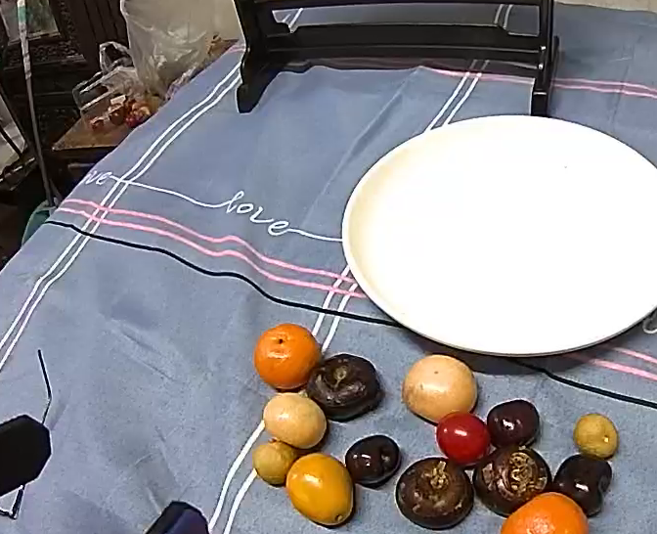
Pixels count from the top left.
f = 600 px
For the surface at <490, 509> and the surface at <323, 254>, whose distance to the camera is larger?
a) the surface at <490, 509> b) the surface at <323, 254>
b
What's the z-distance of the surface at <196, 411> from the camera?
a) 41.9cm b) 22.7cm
a
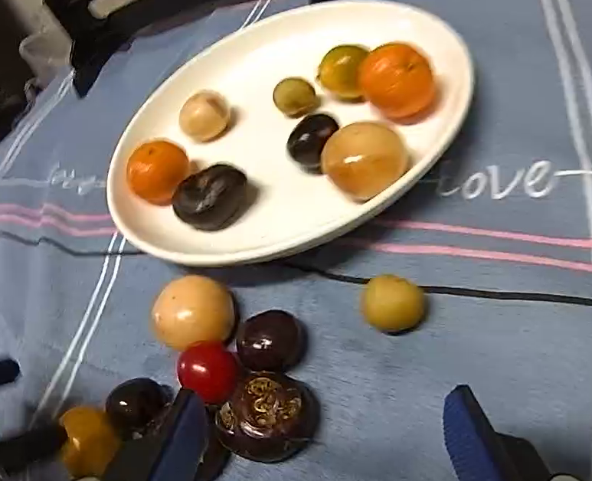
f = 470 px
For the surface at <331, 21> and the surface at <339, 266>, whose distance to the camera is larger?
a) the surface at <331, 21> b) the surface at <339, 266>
a
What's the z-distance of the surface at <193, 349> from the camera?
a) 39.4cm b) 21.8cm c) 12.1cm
b
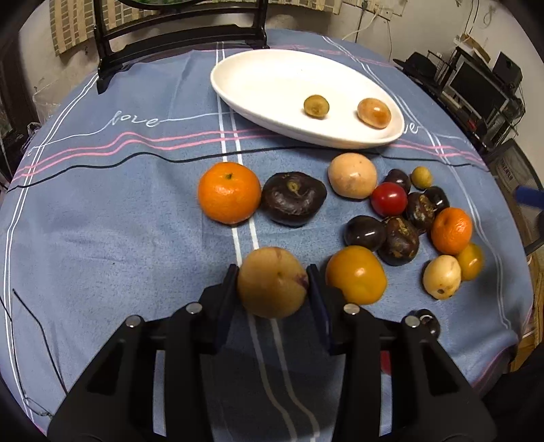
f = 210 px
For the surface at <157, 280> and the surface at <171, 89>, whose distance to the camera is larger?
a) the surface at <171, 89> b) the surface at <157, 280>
a
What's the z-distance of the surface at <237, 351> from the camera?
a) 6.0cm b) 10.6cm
b
